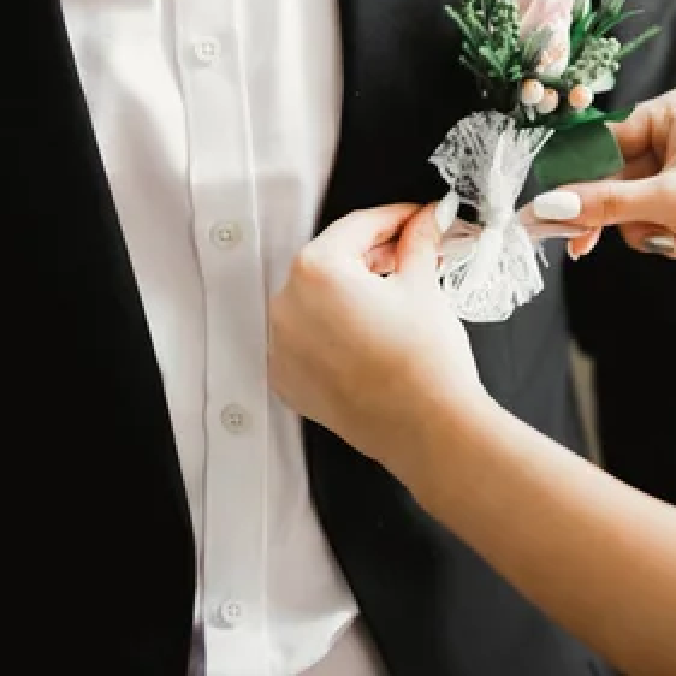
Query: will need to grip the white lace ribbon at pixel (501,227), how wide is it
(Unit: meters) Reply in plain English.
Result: The breadth of the white lace ribbon at pixel (501,227) is about 0.058 meters.
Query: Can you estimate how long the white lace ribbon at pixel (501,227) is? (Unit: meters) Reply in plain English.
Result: Along its longest axis, the white lace ribbon at pixel (501,227) measures 0.090 meters.
